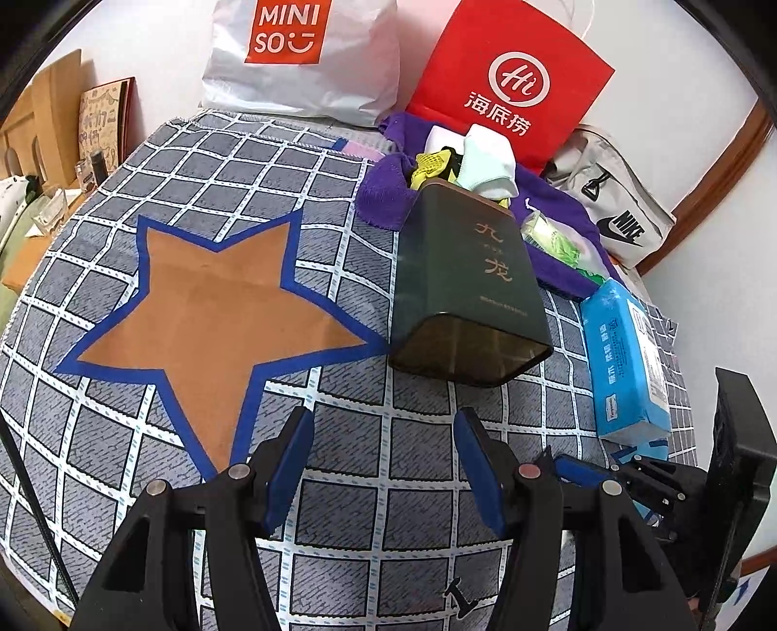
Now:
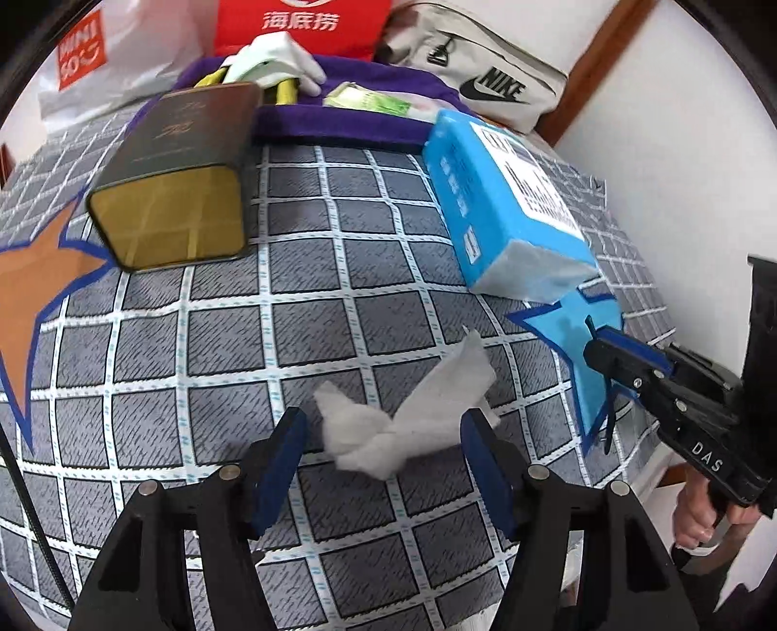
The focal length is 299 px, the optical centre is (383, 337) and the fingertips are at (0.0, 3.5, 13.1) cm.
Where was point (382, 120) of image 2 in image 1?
[569, 273]
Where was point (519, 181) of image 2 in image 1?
[649, 367]
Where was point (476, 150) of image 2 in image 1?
[631, 334]
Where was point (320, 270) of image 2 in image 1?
[533, 410]
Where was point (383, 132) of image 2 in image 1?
[567, 283]
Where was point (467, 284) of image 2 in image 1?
[597, 431]
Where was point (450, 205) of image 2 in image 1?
[599, 366]
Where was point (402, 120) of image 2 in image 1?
[580, 276]
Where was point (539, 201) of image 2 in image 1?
[655, 384]
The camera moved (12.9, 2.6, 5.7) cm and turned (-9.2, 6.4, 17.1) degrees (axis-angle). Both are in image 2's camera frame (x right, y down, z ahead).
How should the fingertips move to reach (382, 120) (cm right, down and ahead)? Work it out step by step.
Match in image 1: (569, 273)
Lens distortion: too large to triangulate
Depth ≈ 19.7 cm
Right of the camera ≈ -0.1 cm
Down from the camera ≈ -17.8 cm
Offset = (right, down, depth) - fingertips = (-0.1, -17.8, 19.7) - (0.0, 3.5, 13.1) = (-0.1, -21.3, 6.6) cm
Would closing now pinch that exact spot? no
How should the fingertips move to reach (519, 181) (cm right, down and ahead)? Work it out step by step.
Match in image 1: (649, 367)
Lens distortion: too large to triangulate
Depth ≈ 16.2 cm
Right of the camera ≈ 8.9 cm
Down from the camera ≈ -10.3 cm
Offset = (right, down, depth) - fingertips = (8.9, -10.3, 16.2) - (0.0, 3.5, 13.1) = (8.9, -13.8, 3.1) cm
Would closing now pinch that exact spot? no
